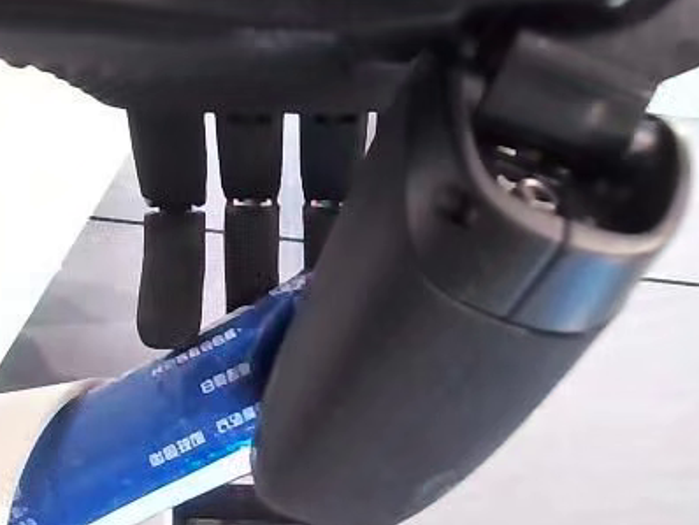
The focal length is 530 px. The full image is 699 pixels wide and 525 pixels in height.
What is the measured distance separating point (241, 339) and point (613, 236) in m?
0.082

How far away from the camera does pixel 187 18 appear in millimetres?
48

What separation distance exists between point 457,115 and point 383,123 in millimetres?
10

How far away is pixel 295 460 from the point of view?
0.081 meters

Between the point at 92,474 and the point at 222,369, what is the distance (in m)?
0.032

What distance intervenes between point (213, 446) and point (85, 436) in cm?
2.6

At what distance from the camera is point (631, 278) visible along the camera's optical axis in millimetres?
53

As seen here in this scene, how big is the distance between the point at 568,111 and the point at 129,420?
97 mm

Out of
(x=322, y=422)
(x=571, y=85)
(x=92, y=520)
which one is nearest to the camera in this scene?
(x=571, y=85)

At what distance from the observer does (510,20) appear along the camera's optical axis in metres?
0.050

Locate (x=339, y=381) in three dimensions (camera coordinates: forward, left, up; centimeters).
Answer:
(6.7, 0.1, -1.5)

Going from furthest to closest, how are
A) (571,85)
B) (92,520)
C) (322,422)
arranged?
(92,520) > (322,422) > (571,85)

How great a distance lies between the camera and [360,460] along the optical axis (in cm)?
7.4

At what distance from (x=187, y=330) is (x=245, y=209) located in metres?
0.038

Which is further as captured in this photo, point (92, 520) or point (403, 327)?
point (92, 520)

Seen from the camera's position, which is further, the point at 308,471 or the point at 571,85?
the point at 308,471

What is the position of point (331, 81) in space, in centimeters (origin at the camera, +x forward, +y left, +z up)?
(6.4, 0.2, 2.2)

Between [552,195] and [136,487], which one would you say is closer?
[552,195]

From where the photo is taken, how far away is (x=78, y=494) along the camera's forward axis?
0.338 ft

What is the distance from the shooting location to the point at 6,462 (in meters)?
0.105

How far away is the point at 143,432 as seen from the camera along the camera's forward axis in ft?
0.346

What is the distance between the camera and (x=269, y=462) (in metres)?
0.087

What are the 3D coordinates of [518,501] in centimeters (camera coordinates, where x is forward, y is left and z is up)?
(63.0, -19.3, -27.5)
